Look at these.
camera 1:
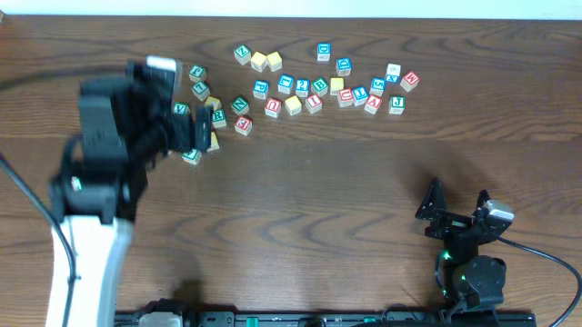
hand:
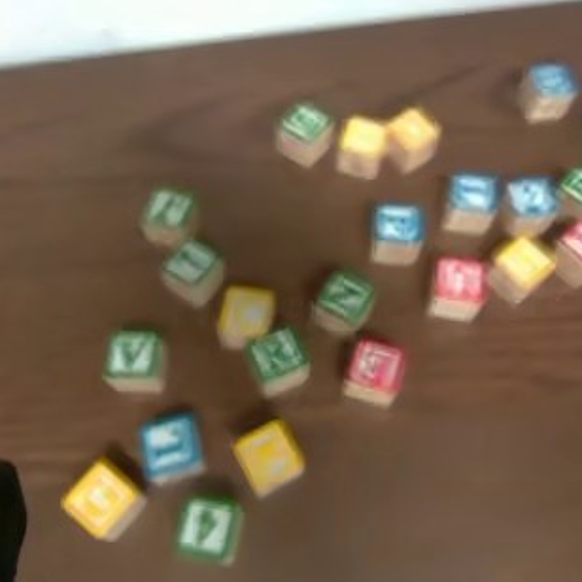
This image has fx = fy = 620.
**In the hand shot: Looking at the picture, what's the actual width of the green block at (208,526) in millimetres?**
Roughly 35 mm.

